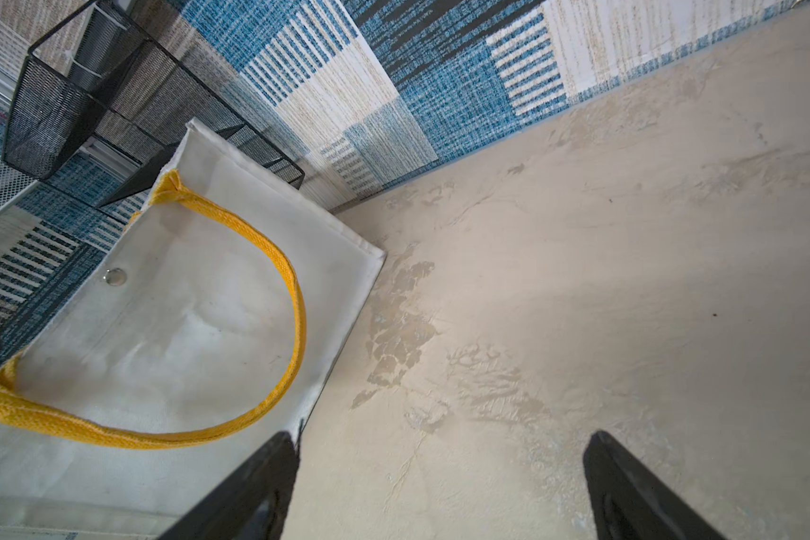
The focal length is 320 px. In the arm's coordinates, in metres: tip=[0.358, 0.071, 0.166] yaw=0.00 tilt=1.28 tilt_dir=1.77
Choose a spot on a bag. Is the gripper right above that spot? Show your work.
Bag: at (189, 311)
Going straight down, the gripper lands at: (580, 525)
Offset right in the picture ≈ -0.272 m
Offset up in the picture ≈ 0.148 m
Picture right, in the arm's axes = (cos(yaw), sin(yaw)) = (cos(0.00), sin(0.00)) = (1.000, 0.000)
Picture up, in the arm's axes = (-sin(yaw), cos(yaw)) = (0.000, 1.000)
Move = offset right × picture right + offset up × picture up = -0.272 × (1.000, 0.000) + 0.148 × (0.000, 1.000) = (-0.272, 0.148) m
Goal = tip + move = (0.358, 0.071) + (-0.272, 0.148) = (0.086, 0.219) m
Distance to move = √((-0.272)² + 0.148²) = 0.310 m
Lined up (within 0.02 m)? 0.310 ≥ 0.02, so no
